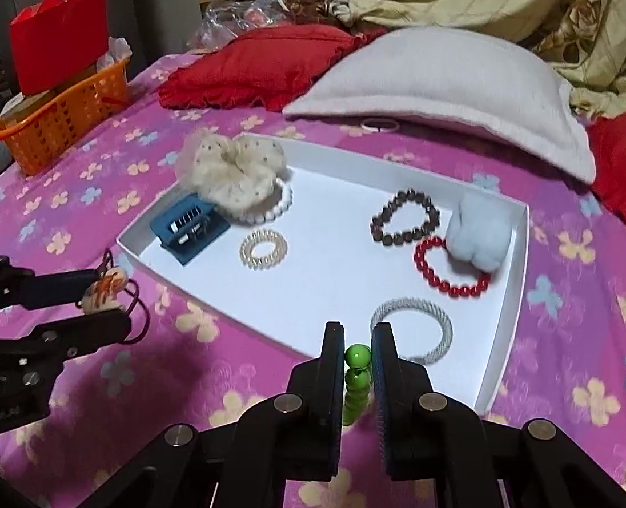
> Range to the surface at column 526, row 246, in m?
around 0.246 meters
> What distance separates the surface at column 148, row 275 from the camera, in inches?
around 12.1 inches
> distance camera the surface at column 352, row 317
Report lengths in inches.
around 10.2 inches
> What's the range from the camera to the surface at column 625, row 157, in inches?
around 12.1 inches
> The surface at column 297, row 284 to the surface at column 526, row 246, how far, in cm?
around 18.9 centimeters
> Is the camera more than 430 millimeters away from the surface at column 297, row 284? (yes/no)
no
